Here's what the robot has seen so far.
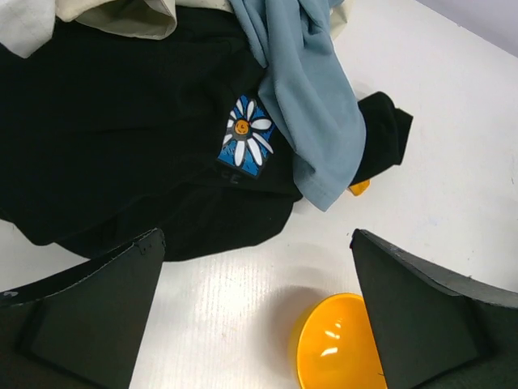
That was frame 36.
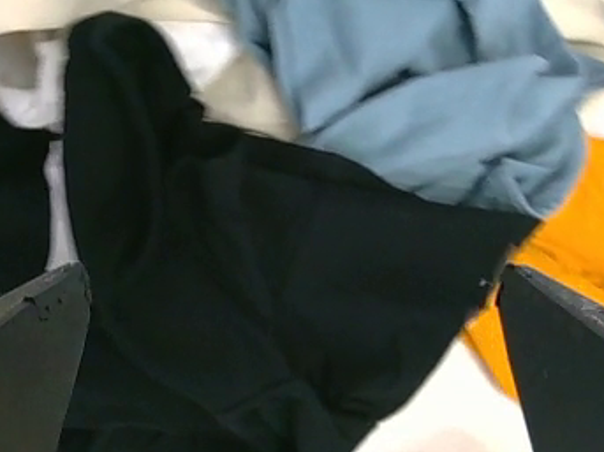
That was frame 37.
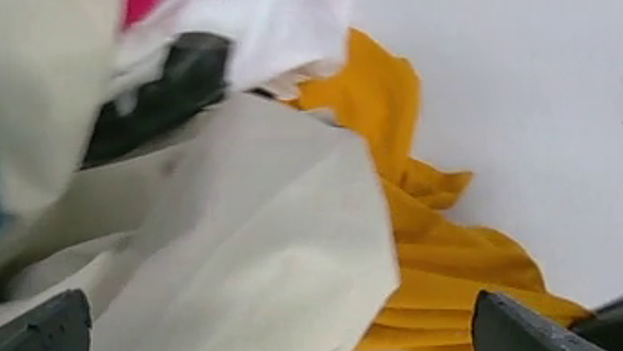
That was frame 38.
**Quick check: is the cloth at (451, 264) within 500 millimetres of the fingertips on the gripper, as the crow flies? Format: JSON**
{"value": true}

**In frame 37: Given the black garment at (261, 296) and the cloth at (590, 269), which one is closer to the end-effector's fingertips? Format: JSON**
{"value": "black garment"}

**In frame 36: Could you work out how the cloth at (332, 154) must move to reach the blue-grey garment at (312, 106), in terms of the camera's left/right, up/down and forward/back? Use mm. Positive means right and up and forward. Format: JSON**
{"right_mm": -25, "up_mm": 39, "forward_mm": -28}

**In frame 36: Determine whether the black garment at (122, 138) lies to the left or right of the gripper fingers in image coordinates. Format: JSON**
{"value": "left"}

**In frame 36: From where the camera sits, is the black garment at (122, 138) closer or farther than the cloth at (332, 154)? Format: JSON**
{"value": "closer"}

